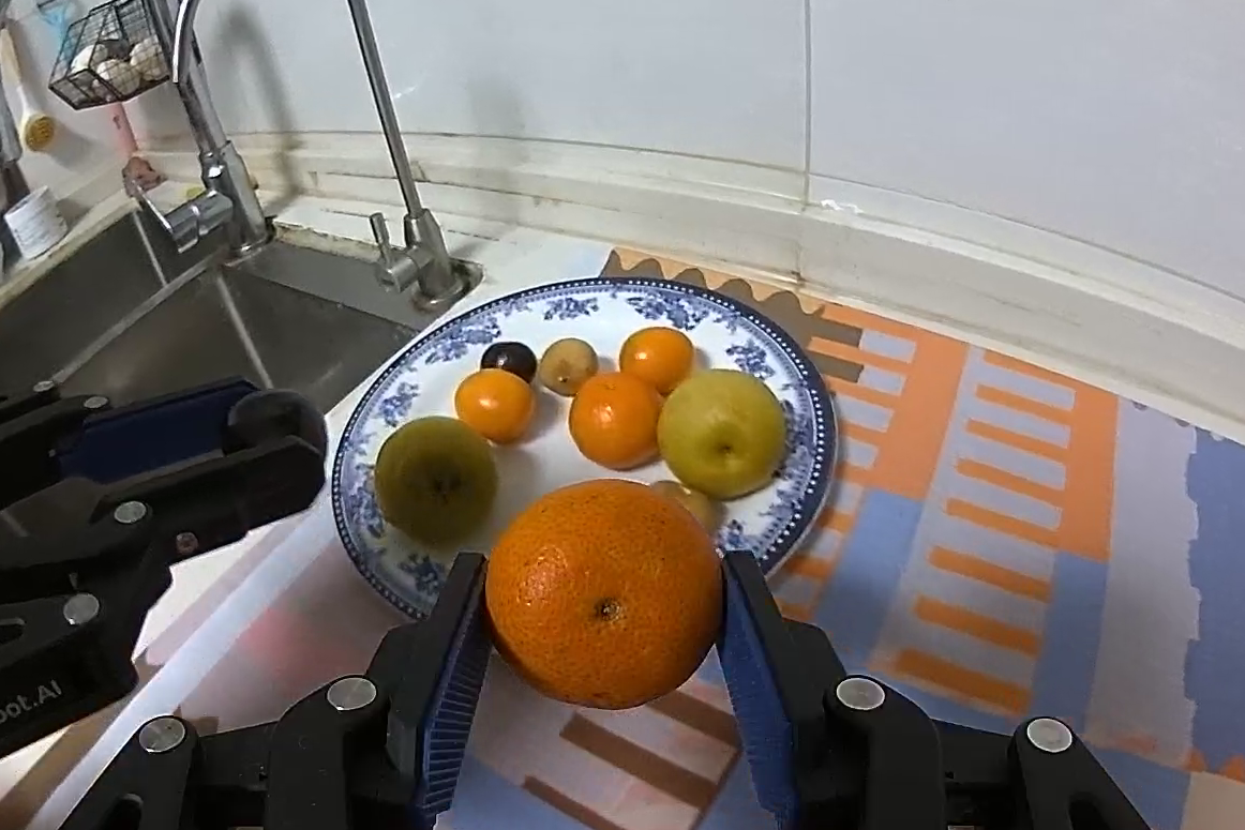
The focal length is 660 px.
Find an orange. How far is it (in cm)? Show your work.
Pixel: (602, 579)
Opposite edges: (487, 603), (721, 585)
Span in pixels = sqrt((721 - 487)^2 + (603 - 585)^2) = 235 px
Real span ≈ 3.9 cm
Depth = focal length * real span / span in pixels = 660 * 3.9 / 235 = 11.0 cm
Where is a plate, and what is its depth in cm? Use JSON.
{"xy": [768, 522], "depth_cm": 23.2}
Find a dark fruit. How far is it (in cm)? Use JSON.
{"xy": [513, 357], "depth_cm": 30.6}
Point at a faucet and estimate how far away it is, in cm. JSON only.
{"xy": [423, 266], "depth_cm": 40.5}
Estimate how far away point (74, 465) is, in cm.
12.7
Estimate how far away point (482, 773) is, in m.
0.184
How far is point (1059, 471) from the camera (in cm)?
23.8
